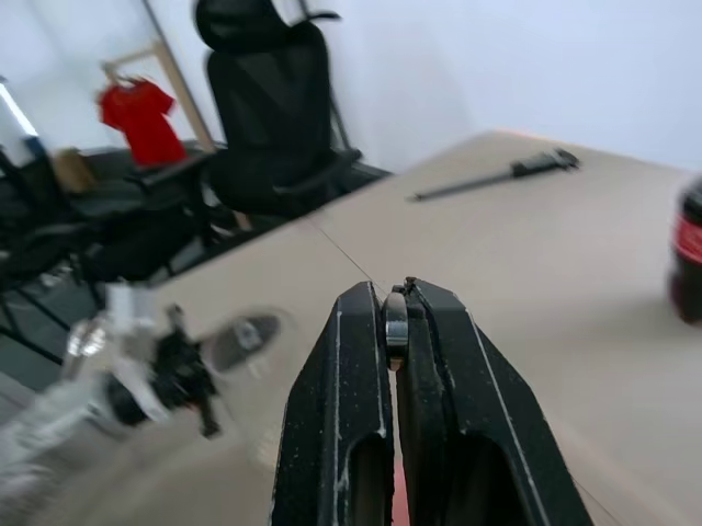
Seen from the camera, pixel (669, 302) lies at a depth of 14.7 inches.
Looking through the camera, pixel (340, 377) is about 2.5 inches away.
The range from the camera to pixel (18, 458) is 12.4 inches.
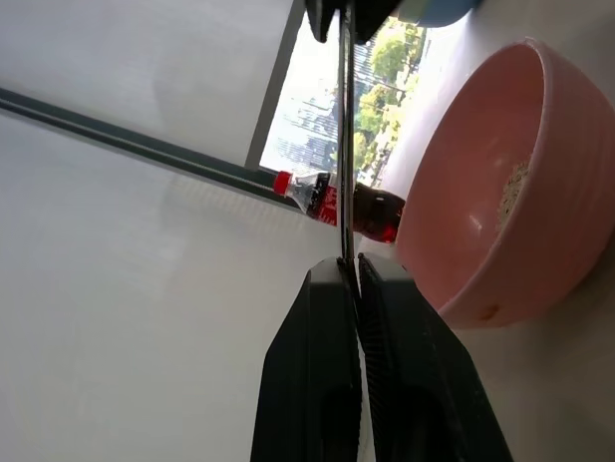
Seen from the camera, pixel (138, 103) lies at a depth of 33.0 inches.
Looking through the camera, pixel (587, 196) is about 5.1 inches away.
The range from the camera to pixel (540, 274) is 5.3 inches.
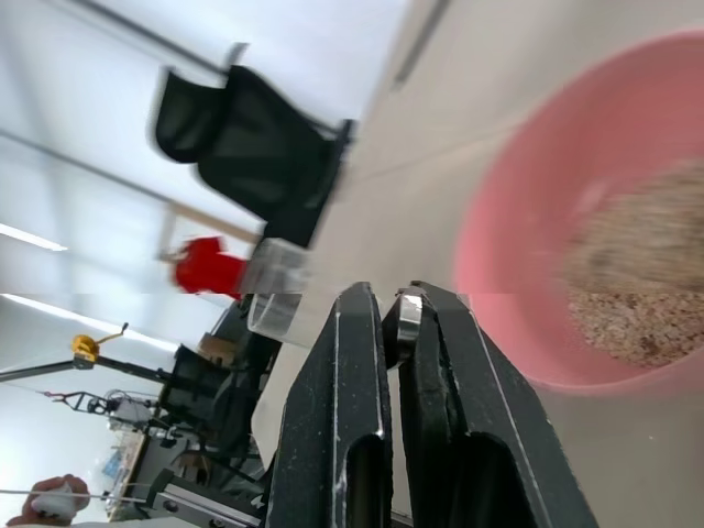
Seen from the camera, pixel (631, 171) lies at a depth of 7.3 inches.
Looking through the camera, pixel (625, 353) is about 6.4 inches away.
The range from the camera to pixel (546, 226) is 8.3 inches.
